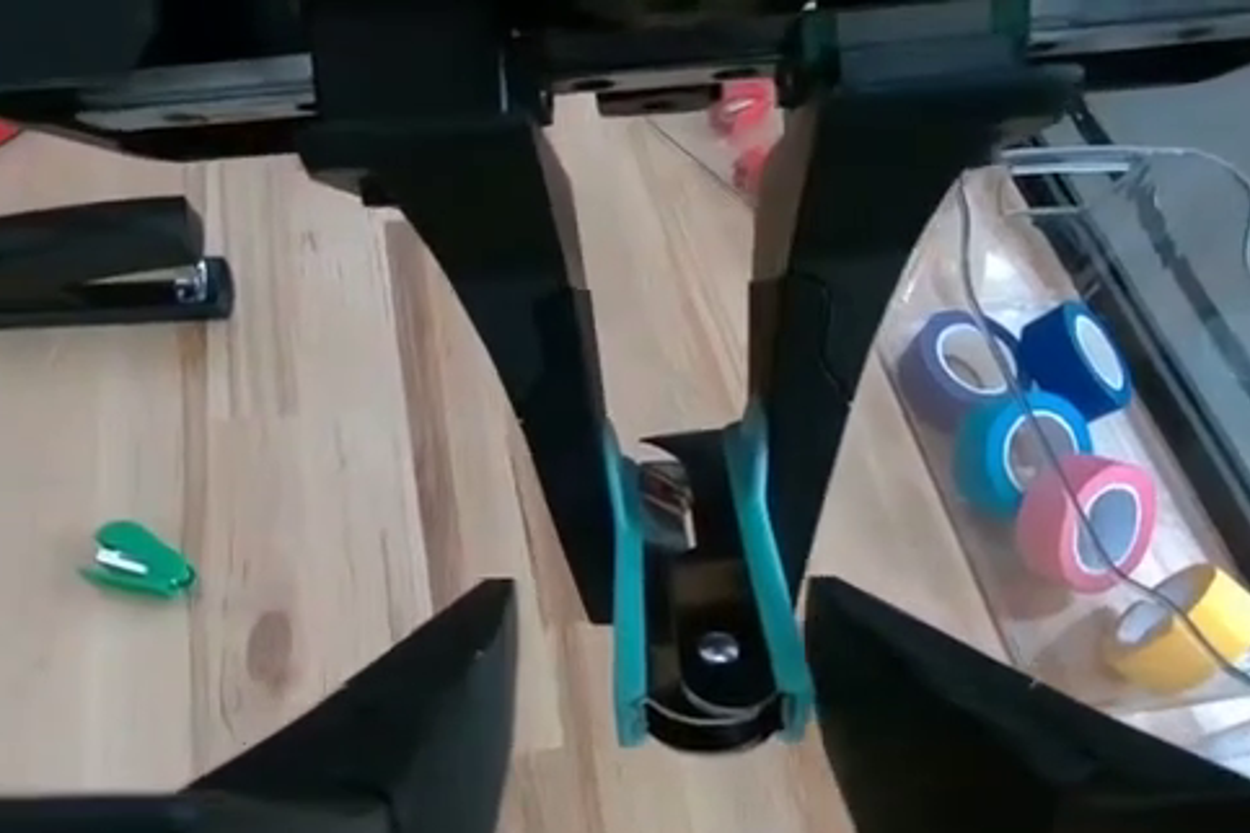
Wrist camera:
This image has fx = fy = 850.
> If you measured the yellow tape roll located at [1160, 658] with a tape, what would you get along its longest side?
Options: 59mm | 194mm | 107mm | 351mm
59mm
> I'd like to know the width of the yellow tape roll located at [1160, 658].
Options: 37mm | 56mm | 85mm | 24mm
37mm
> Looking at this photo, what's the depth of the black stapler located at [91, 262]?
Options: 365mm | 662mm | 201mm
365mm
